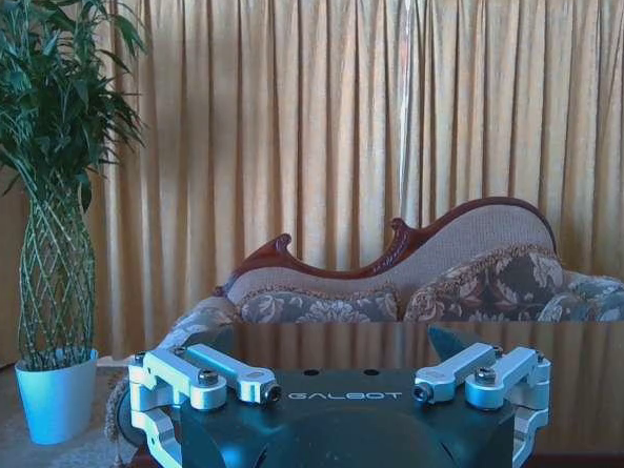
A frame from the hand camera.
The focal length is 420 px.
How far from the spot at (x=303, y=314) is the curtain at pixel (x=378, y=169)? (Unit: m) about 1.16 metres
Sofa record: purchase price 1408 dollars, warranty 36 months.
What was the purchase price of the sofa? 1408 dollars
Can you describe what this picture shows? A robot gripper is in the foreground, with a carved wooden sofa with floral cushions, a tall plant with woven stems in a white pot, and long golden-beige curtains behind it.
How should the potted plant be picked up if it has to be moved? By the pot, not the stems
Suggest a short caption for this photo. Robot gripper facing an ornate sofa
